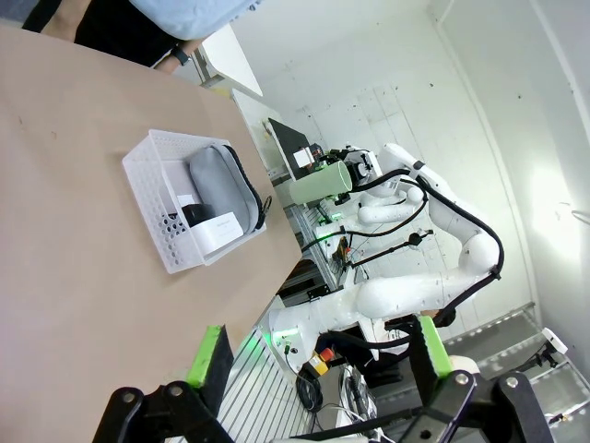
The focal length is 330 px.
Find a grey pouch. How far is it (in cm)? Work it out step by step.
Location: (224, 188)
Endpoints: (198, 150), (258, 228)
Size in the image = sqrt((258 - 198)^2 + (228 - 150)^2) = 98 px
Physical size: about 19.5 cm
Depth = focal length * physical size / size in the image = 330 * 19.5 / 98 = 65.7 cm
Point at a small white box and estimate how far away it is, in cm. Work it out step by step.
Location: (214, 233)
Endpoints: (210, 218), (223, 245)
Size in the image = sqrt((223 - 210)^2 + (245 - 218)^2) = 30 px
Physical size: about 4.7 cm
Depth = focal length * physical size / size in the image = 330 * 4.7 / 30 = 51.7 cm
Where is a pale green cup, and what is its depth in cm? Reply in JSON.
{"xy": [333, 180], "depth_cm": 88.6}
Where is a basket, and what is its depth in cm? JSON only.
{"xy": [157, 168], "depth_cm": 44.1}
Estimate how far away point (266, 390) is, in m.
0.833
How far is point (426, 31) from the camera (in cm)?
293.9
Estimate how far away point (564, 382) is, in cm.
184.6
